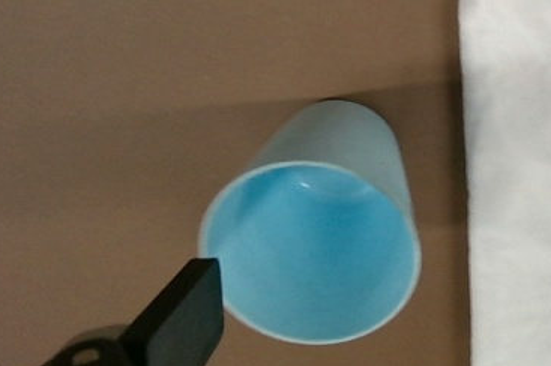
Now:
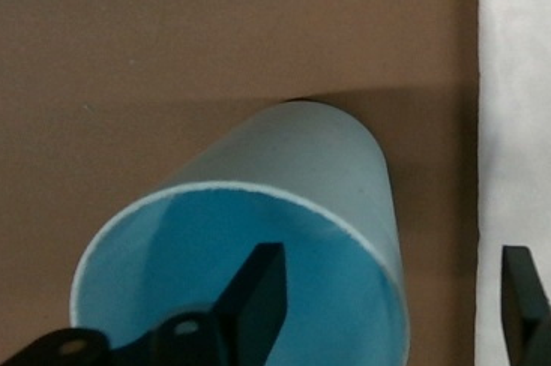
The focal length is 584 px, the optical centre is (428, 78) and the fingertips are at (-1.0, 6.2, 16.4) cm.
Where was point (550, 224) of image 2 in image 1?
[520, 182]
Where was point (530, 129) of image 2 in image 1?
[502, 114]
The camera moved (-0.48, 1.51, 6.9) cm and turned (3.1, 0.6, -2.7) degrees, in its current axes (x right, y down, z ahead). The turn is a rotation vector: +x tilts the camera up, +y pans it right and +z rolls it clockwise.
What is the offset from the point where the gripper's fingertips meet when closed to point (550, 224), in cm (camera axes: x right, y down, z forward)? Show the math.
In image 1: (520, 182)
Lens distortion: small
With the camera's turn undone = (520, 182) rotated by (-3.1, -0.6, 2.7) degrees = (509, 219)
Disparity in x = 509 - 550 = -41 px
Pixels from centre = 509 - 428 = 81 px
Depth = (focal length * move right - pixels from centre * move ahead) / disparity = (584 * (-0.48) - 81 * 6.9) / (-41) = (-280.32 - 558.9) / (-41) = -839.22 / (-41) = 20.5 cm
Right of the camera = (x - centre x) * depth / focal length = (550 - 428) * 20.5 / 584 = 4.3 cm
Down from the camera = (y - centre y) * depth / focal length = (224 - 78) * 20.5 / 584 = 5.1 cm
Offset = (right, down, depth) - fingertips = (4.3, 5.1, 20.5) - (-1.0, 6.2, 16.4) = (5.3, -1.1, 4.1) cm
Between the fingers? no
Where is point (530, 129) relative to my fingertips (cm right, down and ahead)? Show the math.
In image 1: (502, 114)
Lens distortion: small
With the camera's turn undone = (502, 114) rotated by (-3.1, -0.6, 2.7) degrees = (494, 149)
Disparity in x = 494 - 530 = -36 px
Pixels from centre = 494 - 428 = 66 px
Depth = (focal length * move right - pixels from centre * move ahead) / disparity = (584 * (-0.48) - 66 * 6.9) / (-36) = (-280.32 - 455.4) / (-36) = -735.72 / (-36) = 20.4 cm
Right of the camera = (x - centre x) * depth / focal length = (530 - 428) * 20.4 / 584 = 3.6 cm
Down from the camera = (y - centre y) * depth / focal length = (129 - 78) * 20.4 / 584 = 1.8 cm
Offset = (right, down, depth) - fingertips = (3.6, 1.8, 20.4) - (-1.0, 6.2, 16.4) = (4.6, -4.4, 4.0) cm
Between the fingers? no
